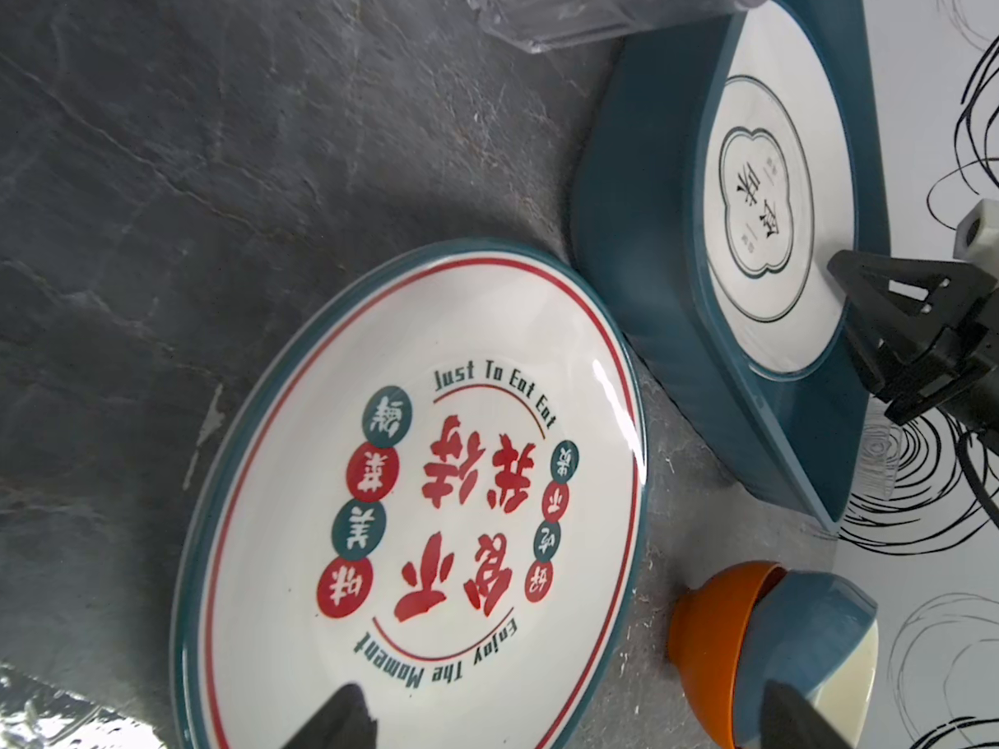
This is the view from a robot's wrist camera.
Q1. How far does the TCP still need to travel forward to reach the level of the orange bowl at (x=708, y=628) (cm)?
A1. 17 cm

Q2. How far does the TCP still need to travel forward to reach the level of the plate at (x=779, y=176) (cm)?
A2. 32 cm

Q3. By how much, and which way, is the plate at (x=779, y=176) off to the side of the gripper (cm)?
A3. 14 cm to the right

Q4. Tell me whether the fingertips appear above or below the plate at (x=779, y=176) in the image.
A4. below

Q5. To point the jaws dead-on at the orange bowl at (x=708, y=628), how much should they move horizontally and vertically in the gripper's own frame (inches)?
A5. 3 in to the right, 7 in down

